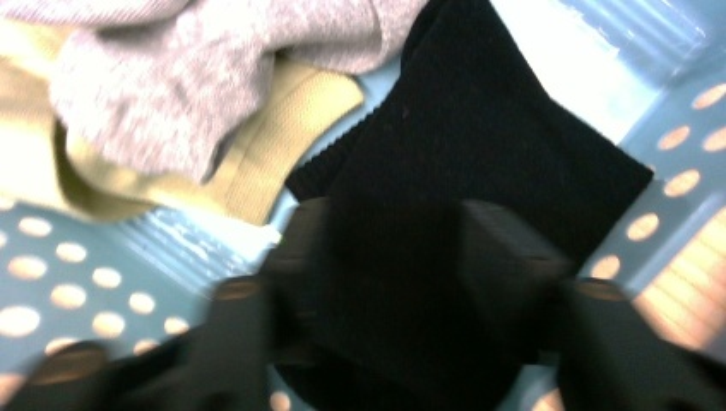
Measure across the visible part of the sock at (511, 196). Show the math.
True size ≈ 7.1 cm
Edge pixels: (388, 97), (586, 257)
Apparent size = √((586 − 388)² + (257 − 97)²) = 255 px
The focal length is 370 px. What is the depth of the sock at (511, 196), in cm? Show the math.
Depth = focal length × true size ÷ apparent size = 370 × 7.1 ÷ 255 = 10.3 cm
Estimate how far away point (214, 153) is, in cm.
10.7
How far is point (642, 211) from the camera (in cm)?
10.6
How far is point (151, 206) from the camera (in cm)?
14.2
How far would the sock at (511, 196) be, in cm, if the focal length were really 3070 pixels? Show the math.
Depth = focal length × true size ÷ apparent size = 3070 × 7.1 ÷ 255 = 85.5 cm
